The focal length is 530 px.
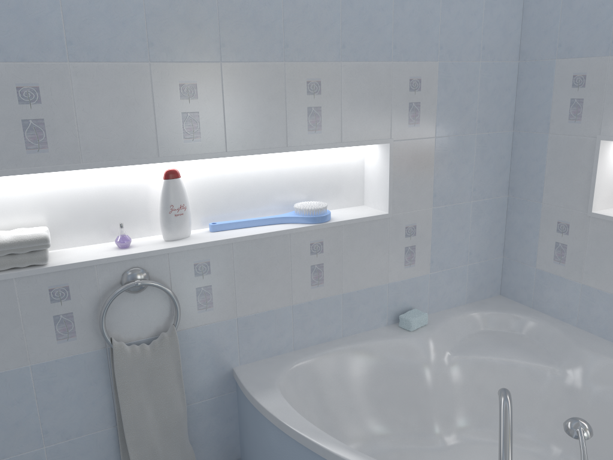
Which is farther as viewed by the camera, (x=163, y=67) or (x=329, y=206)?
(x=329, y=206)

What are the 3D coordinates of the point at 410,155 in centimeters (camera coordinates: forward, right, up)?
(240, 47, 34)

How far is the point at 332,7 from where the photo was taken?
2064mm

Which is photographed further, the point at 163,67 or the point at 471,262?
the point at 471,262

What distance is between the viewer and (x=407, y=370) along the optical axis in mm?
2399

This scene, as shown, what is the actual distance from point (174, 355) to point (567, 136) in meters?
1.95

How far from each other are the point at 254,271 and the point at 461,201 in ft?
3.66

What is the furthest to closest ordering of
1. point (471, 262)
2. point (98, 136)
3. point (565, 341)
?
point (471, 262)
point (565, 341)
point (98, 136)

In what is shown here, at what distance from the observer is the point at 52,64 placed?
167 centimetres

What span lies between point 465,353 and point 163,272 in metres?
1.43

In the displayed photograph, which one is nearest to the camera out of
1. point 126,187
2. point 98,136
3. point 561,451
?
point 98,136

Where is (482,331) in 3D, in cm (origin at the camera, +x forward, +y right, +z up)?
(268, 89, -51)

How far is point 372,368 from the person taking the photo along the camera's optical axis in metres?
2.39

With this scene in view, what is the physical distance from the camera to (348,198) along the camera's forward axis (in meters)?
2.53

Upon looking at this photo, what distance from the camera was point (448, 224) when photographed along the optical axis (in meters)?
2.61

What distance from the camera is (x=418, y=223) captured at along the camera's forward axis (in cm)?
251

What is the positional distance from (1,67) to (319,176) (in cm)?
131

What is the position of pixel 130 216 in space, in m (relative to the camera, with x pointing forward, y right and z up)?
(2.07, -0.69, 0.05)

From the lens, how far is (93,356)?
1.93 metres

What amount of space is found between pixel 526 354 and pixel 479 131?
1070 millimetres

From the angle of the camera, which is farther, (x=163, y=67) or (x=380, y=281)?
(x=380, y=281)

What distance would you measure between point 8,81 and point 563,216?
232 centimetres

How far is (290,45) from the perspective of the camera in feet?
6.63
